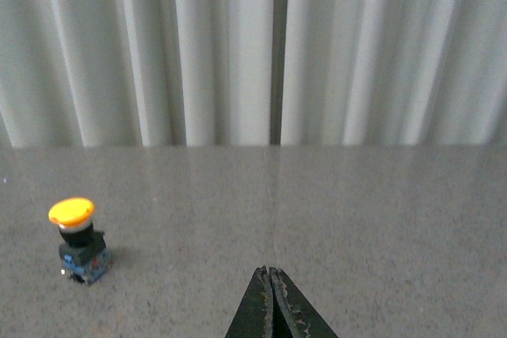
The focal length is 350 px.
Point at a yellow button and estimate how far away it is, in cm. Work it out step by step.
Position in the image: (73, 211)
Edges: (49, 212), (92, 212)
Size in the image = 92 - 49 = 43 px
Actual size ≈ 3.8 cm
Depth = focal length * actual size / size in the image = 350 * 3.8 / 43 = 30.9 cm
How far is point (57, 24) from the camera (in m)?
0.54
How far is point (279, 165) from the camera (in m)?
0.57
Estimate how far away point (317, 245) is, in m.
0.39
